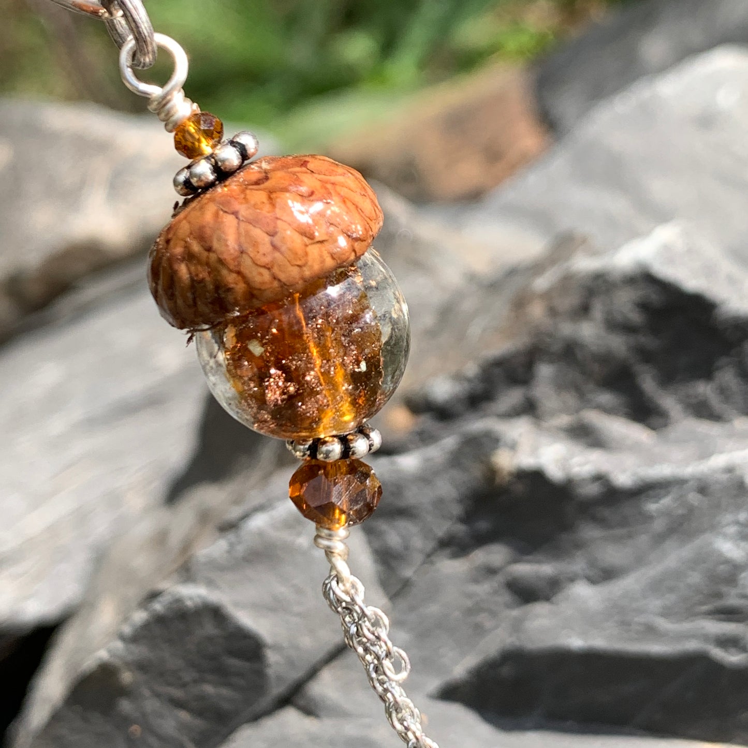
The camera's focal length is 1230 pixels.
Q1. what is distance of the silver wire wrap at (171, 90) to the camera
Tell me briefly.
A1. 7.5 cm.

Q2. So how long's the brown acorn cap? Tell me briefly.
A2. Around 1.4 cm, longest side.

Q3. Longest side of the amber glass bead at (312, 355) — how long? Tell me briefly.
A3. About 1.3 cm.

